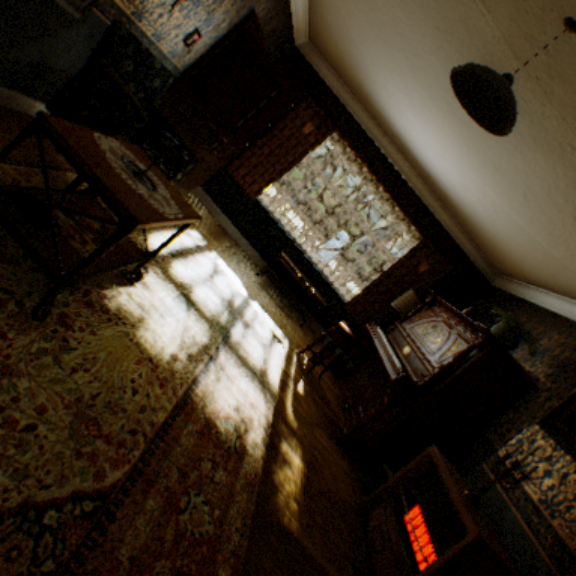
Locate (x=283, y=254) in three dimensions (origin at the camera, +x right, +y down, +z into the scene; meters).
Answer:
(-0.05, -0.58, 7.99)

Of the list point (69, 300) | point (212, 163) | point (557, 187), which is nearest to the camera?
point (69, 300)

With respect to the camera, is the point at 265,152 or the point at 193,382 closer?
the point at 193,382

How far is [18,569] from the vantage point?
5.20 feet

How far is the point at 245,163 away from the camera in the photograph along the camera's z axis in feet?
27.2

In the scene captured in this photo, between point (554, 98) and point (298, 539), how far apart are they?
11.2 feet

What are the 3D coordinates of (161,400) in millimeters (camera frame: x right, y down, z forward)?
(-721, 639, 2899)

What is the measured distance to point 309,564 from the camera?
3083 mm

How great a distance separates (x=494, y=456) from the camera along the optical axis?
4.43 m

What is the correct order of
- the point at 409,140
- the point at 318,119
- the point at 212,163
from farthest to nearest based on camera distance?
the point at 318,119 > the point at 409,140 > the point at 212,163

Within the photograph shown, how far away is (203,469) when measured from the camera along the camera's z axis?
2765 mm

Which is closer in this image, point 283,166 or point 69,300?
point 69,300

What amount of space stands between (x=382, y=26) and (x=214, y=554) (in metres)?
4.82

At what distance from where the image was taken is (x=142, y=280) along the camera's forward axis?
3.89 meters

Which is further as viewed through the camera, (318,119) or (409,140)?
(318,119)

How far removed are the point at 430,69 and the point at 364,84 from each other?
2549 mm

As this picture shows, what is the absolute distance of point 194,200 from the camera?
8.09 metres

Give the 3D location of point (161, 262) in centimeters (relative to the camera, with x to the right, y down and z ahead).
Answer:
(-116, -26, 455)

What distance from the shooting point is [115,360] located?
280 cm

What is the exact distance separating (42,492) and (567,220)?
15.0 ft

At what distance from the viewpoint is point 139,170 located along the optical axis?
3.02m

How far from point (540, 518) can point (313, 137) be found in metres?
6.44

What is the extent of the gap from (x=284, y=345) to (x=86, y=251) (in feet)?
12.5
